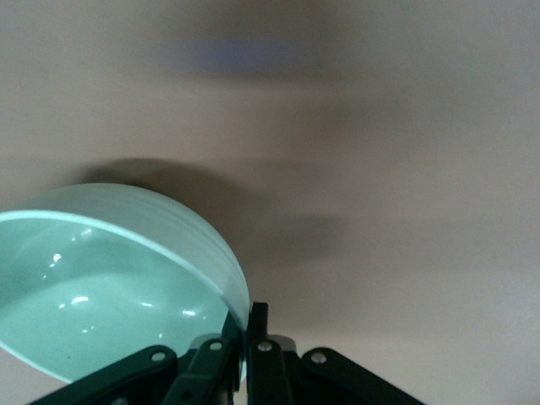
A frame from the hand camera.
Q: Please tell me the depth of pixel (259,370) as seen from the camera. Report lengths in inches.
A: about 4 in
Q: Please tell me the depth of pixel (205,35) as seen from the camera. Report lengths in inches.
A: about 5 in
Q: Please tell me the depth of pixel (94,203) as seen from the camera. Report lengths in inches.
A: about 5 in
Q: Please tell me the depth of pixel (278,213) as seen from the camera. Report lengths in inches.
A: about 7 in
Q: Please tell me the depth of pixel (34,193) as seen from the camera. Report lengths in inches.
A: about 7 in
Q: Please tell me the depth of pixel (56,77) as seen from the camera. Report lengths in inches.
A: about 6 in
